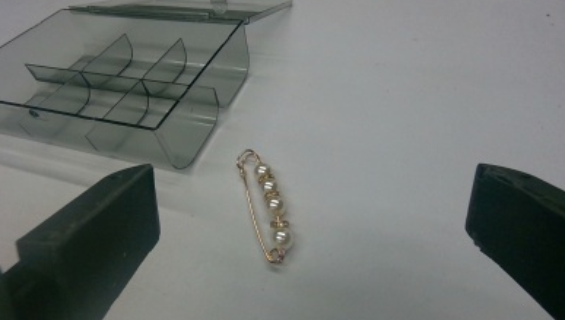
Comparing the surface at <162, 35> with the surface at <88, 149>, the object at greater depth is the surface at <162, 35>.
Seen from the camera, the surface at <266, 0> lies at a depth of 0.36 meters.
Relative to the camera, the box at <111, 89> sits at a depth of 0.25 meters.
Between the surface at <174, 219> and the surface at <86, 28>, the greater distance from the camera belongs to the surface at <86, 28>.
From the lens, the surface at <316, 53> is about 0.28 meters away.
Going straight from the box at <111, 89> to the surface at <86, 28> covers 0.09 meters.
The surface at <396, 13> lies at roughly 0.31 meters from the camera.
